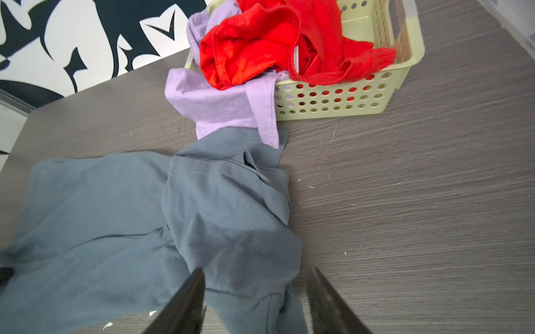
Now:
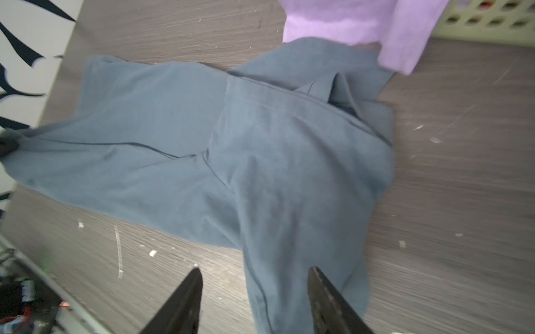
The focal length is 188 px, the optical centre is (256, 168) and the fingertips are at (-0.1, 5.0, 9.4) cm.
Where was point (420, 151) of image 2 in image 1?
[304, 197]
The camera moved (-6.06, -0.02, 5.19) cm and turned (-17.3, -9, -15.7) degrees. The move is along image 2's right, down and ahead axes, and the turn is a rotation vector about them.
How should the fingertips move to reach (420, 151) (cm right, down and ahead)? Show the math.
In image 1: (304, 197)
Lens distortion: small
With the camera's turn undone = (304, 197) rotated by (17.3, 9, 15.7) degrees = (334, 157)
Parallax in x = 334 - 420 = -86 px
Pixels from centre = 334 - 256 = 78 px
Depth = (focal length · move right - pixels from centre · move ahead) / parallax = (188 · (-6.06) - 78 · 5.19) / (-86) = (-1139.28 - 404.82) / (-86) = -1544.1 / (-86) = 18.0 cm
Right of the camera = (x - centre x) · depth / focal length = (420 - 256) · 18.0 / 188 = 15.7 cm
Down from the camera = (y - centre y) · depth / focal length = (151 - 168) · 18.0 / 188 = -1.6 cm
From the fingertips = (right, down, depth) - fingertips = (15.7, -1.6, 18.0) - (-0.1, 5.0, 9.4) = (15.8, -6.6, 8.6) cm
Between the fingers? no
